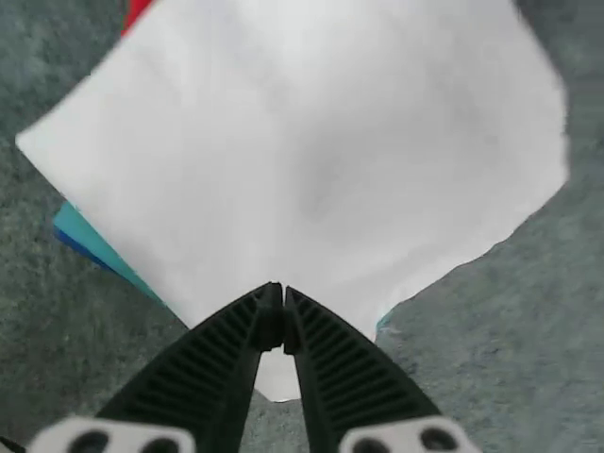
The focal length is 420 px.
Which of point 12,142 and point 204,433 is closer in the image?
point 204,433

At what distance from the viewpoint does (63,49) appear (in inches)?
7.89

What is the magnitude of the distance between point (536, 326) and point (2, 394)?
342mm

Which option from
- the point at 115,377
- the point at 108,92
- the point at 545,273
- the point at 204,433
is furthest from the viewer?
the point at 545,273

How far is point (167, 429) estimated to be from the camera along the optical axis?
0.073m

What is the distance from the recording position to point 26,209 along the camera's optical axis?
21.8cm

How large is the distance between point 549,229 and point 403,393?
0.783 feet

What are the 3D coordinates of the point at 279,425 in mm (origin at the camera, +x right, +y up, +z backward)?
(-21, -132, -285)

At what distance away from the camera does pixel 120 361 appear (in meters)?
0.250

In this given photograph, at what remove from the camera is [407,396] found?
0.087m

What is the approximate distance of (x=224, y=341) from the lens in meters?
0.102

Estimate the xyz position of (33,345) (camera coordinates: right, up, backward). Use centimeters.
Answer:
(-15.5, -6.6, -23.8)

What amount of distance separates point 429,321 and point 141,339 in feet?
0.597

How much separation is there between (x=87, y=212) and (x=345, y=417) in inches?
5.52

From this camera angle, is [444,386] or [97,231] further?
[444,386]

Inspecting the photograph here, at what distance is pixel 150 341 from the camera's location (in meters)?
0.250

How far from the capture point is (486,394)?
31.2cm

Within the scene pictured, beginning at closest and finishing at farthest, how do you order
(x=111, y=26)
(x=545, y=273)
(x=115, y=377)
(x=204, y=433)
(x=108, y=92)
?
(x=204, y=433) → (x=108, y=92) → (x=111, y=26) → (x=115, y=377) → (x=545, y=273)

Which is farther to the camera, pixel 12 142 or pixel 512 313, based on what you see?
pixel 512 313

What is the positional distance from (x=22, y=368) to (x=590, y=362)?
384 millimetres

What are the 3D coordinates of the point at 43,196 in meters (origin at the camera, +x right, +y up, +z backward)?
(-0.137, 0.016, -0.218)

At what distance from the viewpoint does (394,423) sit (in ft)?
0.255

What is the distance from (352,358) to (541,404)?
0.982 ft
